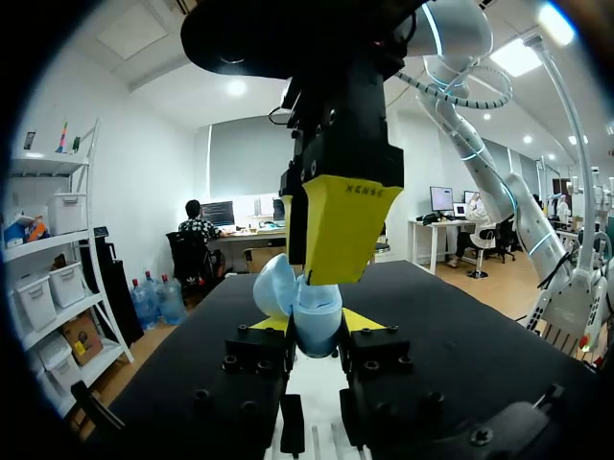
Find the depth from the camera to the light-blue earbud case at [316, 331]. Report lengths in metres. Approx. 0.093 metres.
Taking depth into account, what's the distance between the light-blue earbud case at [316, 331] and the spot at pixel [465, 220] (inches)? Approx. 114.2 inches.
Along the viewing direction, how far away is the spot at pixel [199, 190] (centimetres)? Approx. 272.7 centimetres.
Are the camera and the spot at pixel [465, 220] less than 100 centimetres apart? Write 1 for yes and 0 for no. 0
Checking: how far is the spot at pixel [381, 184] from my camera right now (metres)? Approx. 0.064 metres.
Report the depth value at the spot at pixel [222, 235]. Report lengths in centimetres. Approx. 218.3 centimetres.
